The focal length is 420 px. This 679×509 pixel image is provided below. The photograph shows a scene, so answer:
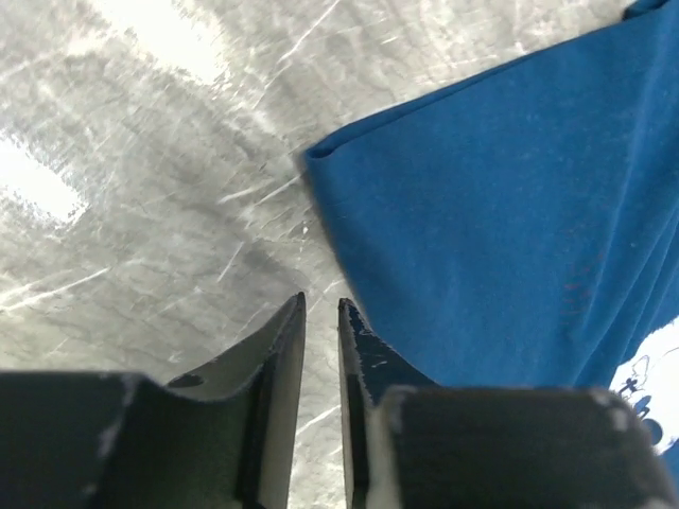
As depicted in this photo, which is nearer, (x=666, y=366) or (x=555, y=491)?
(x=555, y=491)

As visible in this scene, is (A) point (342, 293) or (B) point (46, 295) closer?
(B) point (46, 295)

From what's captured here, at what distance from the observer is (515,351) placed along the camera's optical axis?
0.27 meters

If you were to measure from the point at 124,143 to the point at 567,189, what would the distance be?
8.96 inches

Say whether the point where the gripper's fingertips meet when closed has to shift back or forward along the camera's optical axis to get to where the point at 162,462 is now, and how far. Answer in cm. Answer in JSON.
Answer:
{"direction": "back", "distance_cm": 10.9}

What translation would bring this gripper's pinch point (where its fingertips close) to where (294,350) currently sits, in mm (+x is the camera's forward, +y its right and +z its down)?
(-40, -6, 7)

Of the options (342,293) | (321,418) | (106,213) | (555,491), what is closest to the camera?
(555,491)

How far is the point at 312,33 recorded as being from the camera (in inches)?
6.20

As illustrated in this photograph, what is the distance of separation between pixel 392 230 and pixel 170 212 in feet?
0.33

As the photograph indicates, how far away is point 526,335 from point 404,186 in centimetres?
14.4

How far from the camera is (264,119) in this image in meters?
0.16

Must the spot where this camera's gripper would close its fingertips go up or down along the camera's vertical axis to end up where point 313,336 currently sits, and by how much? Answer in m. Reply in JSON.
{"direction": "down", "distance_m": 0.022}

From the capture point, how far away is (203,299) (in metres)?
0.18

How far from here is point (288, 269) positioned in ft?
0.62

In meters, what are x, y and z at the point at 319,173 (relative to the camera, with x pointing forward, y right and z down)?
(0.176, -0.008, -0.036)

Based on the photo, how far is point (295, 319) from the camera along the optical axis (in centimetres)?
12.4

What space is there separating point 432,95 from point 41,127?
152 mm

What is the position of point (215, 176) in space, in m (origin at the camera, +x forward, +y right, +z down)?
(0.162, -0.048, -0.031)

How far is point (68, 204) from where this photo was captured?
5.71 inches

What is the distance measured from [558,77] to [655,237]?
14.0 cm

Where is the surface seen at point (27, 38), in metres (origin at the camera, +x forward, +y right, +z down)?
(0.126, -0.095, -0.067)

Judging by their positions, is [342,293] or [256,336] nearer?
[256,336]

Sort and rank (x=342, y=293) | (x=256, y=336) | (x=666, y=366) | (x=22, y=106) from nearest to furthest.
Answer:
(x=256, y=336) < (x=22, y=106) < (x=342, y=293) < (x=666, y=366)

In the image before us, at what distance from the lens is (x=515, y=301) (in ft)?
0.83

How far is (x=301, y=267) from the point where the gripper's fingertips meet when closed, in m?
0.04

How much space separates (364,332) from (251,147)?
0.304 ft

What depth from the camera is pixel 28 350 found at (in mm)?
156
